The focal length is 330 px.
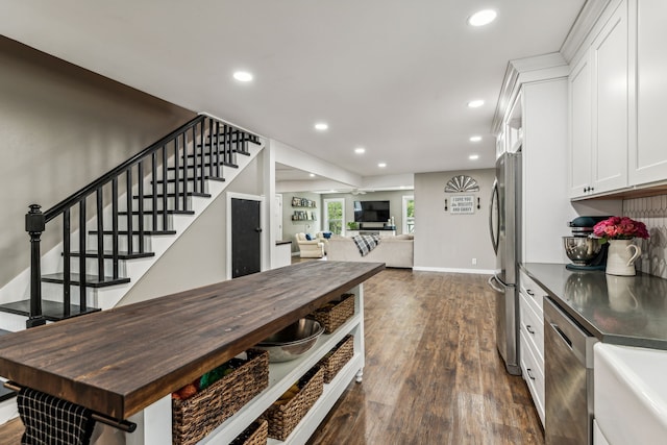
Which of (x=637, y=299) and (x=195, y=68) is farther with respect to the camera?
(x=195, y=68)

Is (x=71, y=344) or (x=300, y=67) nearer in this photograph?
(x=71, y=344)

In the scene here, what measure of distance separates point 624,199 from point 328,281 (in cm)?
208

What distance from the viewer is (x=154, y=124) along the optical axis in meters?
4.05

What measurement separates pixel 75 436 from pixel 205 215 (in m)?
3.34

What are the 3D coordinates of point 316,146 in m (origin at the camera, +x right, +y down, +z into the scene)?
(-0.28, -1.23, 5.39)

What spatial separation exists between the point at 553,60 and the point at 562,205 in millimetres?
1055

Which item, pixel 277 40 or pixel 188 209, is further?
pixel 188 209

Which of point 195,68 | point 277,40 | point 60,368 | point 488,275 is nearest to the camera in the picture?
point 60,368

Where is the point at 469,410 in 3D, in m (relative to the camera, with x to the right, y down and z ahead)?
(0.87, 1.20, 2.12)

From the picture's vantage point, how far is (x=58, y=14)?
197 cm

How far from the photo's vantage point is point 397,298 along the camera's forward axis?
512 centimetres

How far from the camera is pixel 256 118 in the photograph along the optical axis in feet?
12.9

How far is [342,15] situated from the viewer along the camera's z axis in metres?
1.96

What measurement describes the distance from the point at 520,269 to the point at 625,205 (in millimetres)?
774

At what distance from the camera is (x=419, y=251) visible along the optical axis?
26.3 feet

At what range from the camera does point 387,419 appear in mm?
2014

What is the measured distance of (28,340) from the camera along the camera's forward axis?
0.95m

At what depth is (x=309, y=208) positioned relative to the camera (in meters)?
12.8

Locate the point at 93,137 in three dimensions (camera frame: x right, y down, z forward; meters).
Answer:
(-2.45, -0.87, 3.40)

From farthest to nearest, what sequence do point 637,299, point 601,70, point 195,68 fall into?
point 195,68 > point 601,70 > point 637,299

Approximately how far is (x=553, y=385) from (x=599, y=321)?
53 cm

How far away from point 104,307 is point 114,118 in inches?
84.1
